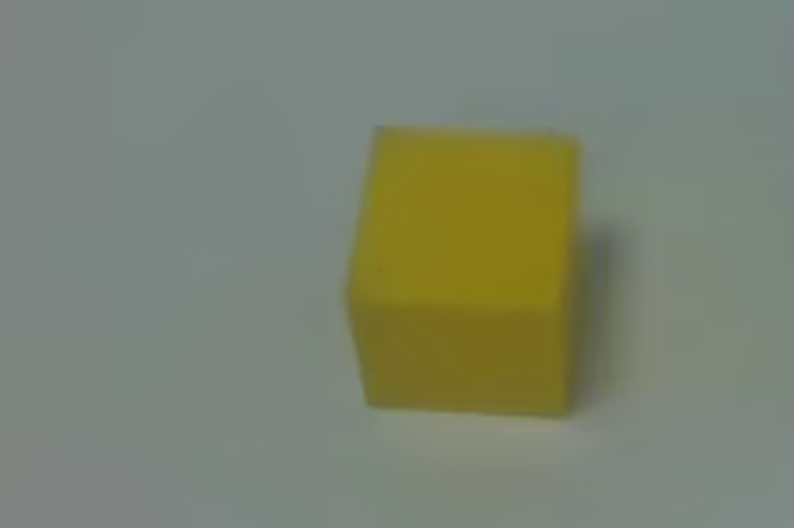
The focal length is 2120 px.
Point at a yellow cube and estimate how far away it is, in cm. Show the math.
Location: (463, 260)
Endpoints: (457, 412), (468, 132)
Apparent size = √((468 − 457)² + (412 − 132)²) = 280 px
Actual size ≈ 5.3 cm
Depth = focal length × actual size ÷ apparent size = 2120 × 5.3 ÷ 280 = 40.1 cm
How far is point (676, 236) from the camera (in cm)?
43.2
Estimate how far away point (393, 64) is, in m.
0.46
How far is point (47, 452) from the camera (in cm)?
40.1
